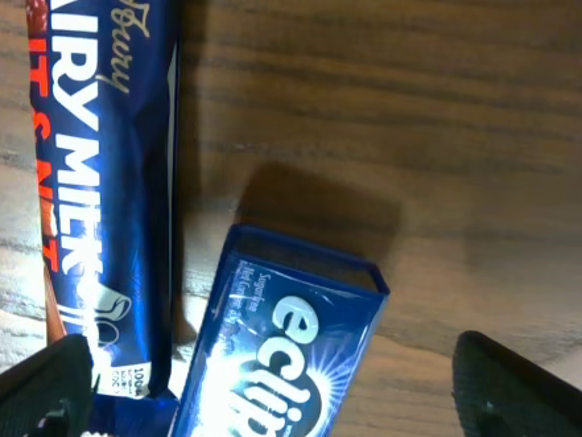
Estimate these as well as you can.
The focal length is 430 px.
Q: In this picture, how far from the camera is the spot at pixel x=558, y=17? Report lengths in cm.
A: About 9.7cm from the camera.
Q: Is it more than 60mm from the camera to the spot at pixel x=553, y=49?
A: yes
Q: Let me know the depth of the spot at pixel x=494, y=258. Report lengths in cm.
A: 11.6cm, roughly.
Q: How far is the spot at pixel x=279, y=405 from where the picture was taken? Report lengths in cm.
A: Close to 10.3cm.
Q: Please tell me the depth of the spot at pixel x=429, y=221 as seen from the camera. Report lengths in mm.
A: I'd estimate 112mm.
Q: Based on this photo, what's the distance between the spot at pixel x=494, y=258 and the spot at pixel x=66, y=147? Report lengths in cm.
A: About 10.7cm, straight-line.
